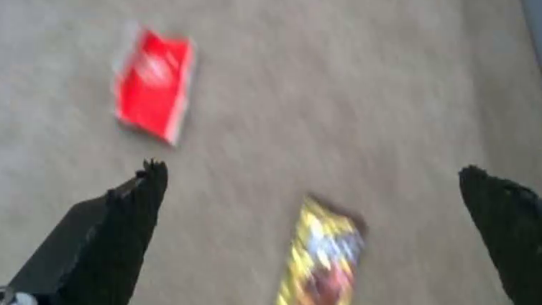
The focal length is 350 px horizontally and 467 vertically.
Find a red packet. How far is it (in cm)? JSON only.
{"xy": [153, 83], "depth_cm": 46.0}
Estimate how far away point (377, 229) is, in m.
0.41
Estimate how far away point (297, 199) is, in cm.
42.0
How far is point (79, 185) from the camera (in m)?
0.41
